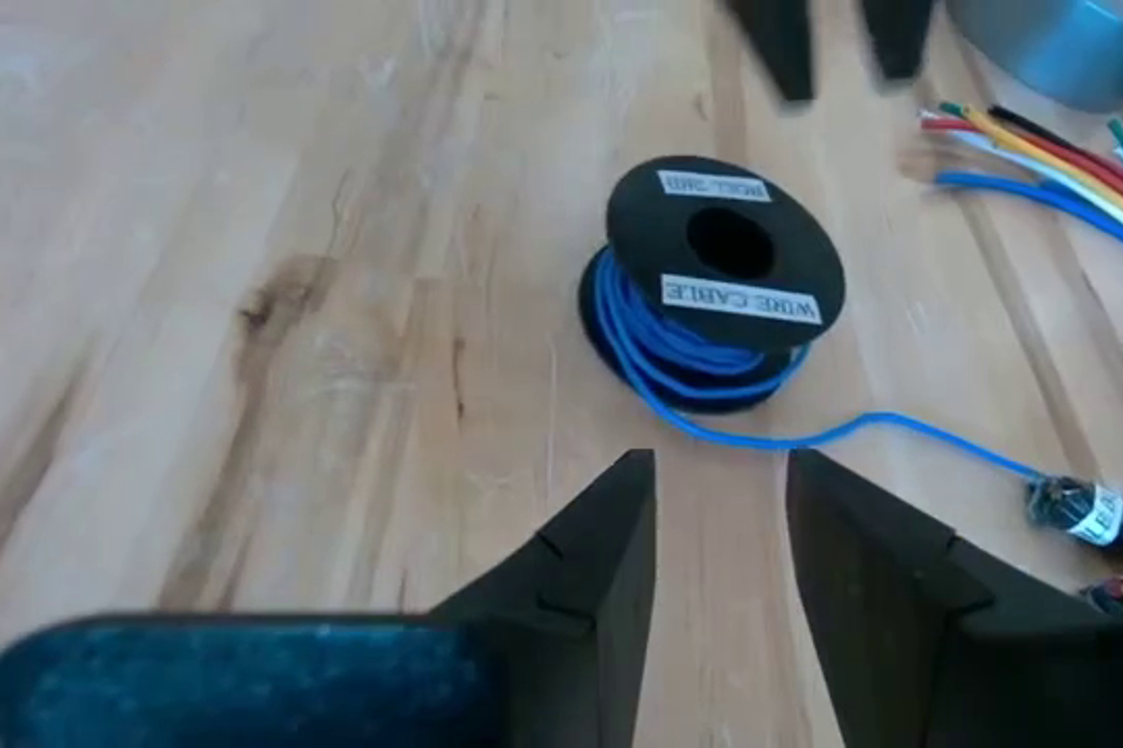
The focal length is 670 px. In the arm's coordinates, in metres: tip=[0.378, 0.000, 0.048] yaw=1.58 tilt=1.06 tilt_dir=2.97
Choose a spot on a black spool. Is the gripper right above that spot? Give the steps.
Black spool: pixel (722, 291)
Spot straight below the gripper: (632, 600)
Error right in the image: about 0.011 m
Error up in the image: about 0.066 m
Image right, in the arm's axes = (cos(yaw), sin(yaw)) = (cos(1.58), sin(1.58)) = (-0.009, 1.000)
Image up, in the arm's axes = (-sin(yaw), cos(yaw)) = (-1.000, -0.009)
Move = error right * image right + error up * image up = 0.011 * (-0.009, 1.000) + 0.066 * (-1.000, -0.009) = (-0.066, 0.010) m
Goal = tip + move = (0.378, 0.000) + (-0.066, 0.010) = (0.312, 0.010) m
Distance to move = sqrt((-0.066)^2 + 0.010^2) = 0.067 m
Lined up (within 0.02 m)? 0.067 >= 0.02, so no
